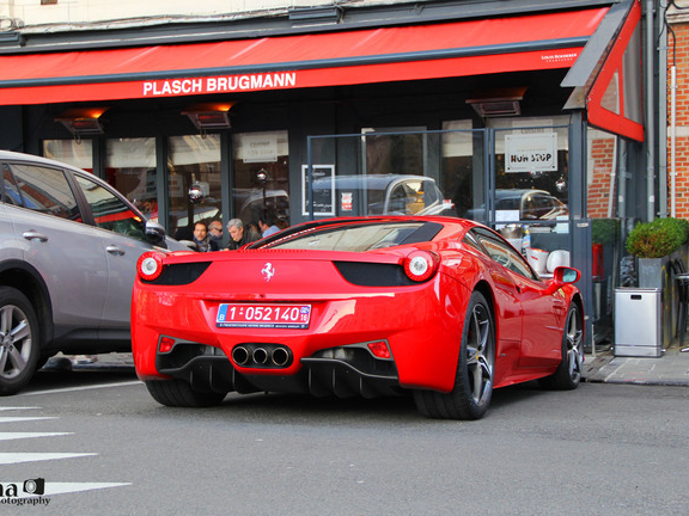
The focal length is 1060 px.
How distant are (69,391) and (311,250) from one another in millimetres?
2912

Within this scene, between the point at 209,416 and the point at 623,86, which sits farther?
the point at 623,86

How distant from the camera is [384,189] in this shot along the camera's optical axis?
1250 centimetres

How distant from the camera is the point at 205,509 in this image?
4000 mm

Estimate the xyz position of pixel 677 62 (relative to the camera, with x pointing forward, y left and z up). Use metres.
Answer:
(13.76, -4.30, 2.52)

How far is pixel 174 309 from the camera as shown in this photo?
6.08 m

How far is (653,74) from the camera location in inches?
536

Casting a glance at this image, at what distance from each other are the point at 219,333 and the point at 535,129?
6.61 m

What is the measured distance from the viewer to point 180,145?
1650cm

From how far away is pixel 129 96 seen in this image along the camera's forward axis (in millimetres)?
13693

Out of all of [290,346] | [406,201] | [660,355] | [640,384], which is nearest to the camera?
[290,346]

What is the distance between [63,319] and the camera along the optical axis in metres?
8.13

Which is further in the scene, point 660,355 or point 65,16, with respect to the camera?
point 65,16

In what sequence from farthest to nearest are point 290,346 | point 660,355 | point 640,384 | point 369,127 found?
point 369,127 > point 660,355 > point 640,384 > point 290,346

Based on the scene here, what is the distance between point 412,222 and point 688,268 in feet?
26.2

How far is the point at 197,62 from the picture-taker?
14.3 meters

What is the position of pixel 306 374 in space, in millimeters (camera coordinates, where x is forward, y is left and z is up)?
(5866, 208, -643)

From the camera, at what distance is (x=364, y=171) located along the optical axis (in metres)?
12.6

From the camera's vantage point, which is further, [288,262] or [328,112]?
[328,112]

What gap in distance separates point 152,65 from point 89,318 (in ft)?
22.5

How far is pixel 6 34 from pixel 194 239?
15.4ft

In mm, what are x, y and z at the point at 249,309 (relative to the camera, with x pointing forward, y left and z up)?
(5875, 526, -288)

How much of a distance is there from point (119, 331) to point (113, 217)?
3.20 feet
